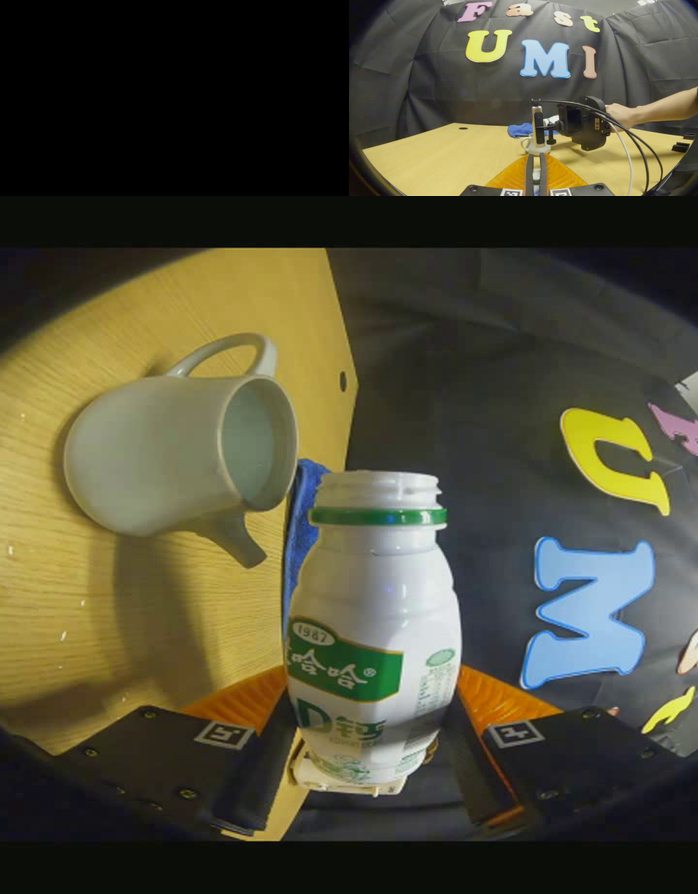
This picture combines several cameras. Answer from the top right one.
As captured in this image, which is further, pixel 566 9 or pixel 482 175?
pixel 566 9

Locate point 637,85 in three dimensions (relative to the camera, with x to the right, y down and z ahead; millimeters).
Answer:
(913, -122, 716)

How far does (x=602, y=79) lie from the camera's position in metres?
0.94

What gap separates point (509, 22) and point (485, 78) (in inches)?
22.08

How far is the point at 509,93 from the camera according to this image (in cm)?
87.0

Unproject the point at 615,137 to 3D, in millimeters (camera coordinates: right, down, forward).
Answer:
(445, 224, 478)

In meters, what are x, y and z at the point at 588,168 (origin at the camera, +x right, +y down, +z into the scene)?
(0.173, 0.221, 0.265)

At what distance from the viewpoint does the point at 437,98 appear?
2.669ft

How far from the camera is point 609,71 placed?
911 millimetres

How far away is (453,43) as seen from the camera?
81.4 centimetres

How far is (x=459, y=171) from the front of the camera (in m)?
0.25

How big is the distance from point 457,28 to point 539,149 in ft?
3.76

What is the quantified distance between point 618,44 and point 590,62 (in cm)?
44.9

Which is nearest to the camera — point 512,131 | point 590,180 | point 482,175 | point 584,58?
point 590,180

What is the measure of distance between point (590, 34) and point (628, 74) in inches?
21.54

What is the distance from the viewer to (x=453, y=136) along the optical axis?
0.55 meters

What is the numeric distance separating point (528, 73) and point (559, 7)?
0.92m

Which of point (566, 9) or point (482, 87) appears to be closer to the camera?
point (482, 87)

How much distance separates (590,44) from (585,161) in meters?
1.08

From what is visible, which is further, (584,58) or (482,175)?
(584,58)

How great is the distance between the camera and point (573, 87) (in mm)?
901

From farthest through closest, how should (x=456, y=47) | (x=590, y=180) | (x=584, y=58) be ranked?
(x=584, y=58) → (x=456, y=47) → (x=590, y=180)

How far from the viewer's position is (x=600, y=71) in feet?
3.09
